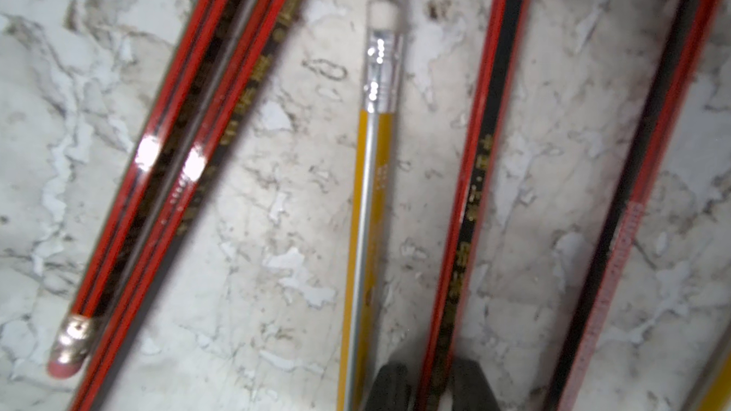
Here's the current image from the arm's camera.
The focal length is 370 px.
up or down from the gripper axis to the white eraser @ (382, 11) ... Up.
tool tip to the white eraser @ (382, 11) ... 8 centimeters.
